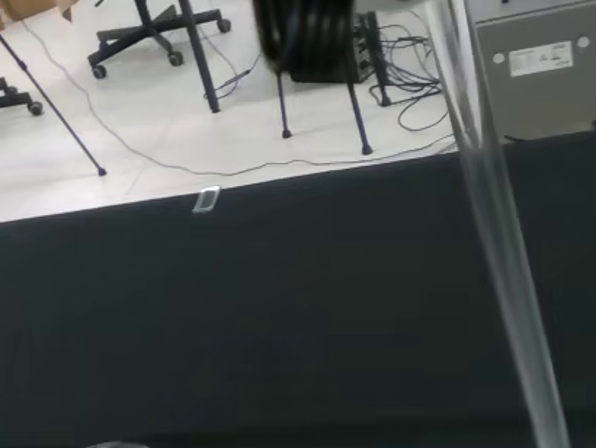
The camera is separated from the spot at (252,104) by 11 ft.
In this image, the depth of the spot at (317,184) is roughly 3 ft.
By my estimate, the spot at (242,13) is 14 ft from the camera.
The distance from the camera to the spot at (124,138) exceeds that to the spot at (278,403) by 9 ft.
The spot at (5,90) sits 13 ft from the camera.
From where the picture was taken, the spot at (50,82) is about 14 ft away.
